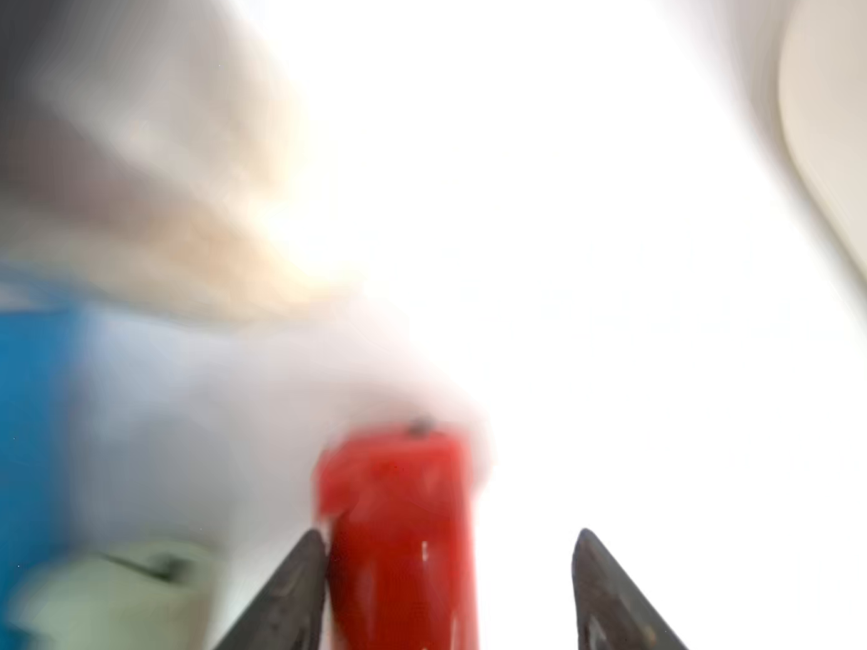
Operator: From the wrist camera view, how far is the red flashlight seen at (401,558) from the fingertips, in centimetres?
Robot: 1.5 centimetres
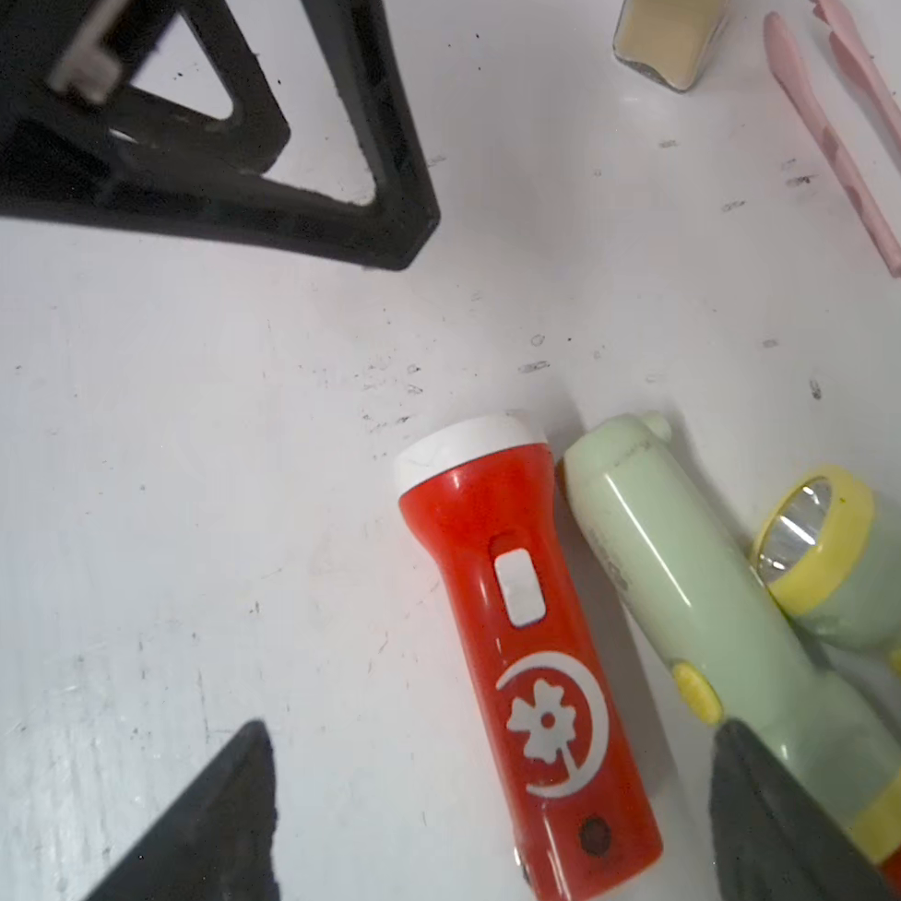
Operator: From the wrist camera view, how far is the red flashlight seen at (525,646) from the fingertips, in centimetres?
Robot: 7.0 centimetres
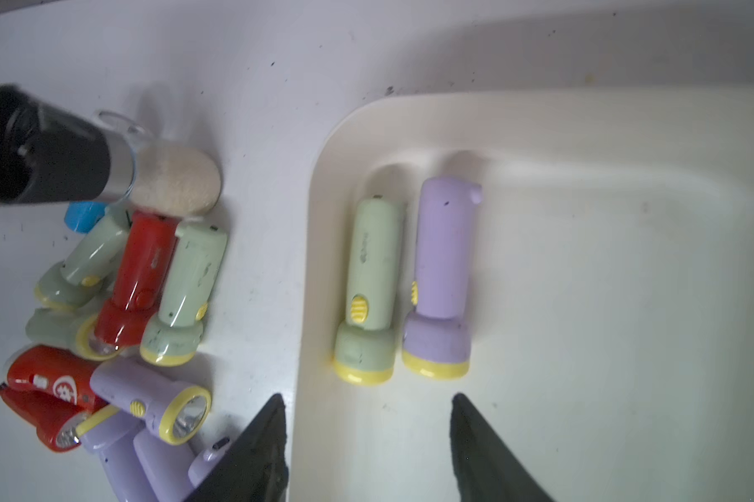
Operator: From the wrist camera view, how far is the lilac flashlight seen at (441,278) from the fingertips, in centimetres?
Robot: 10.1 centimetres
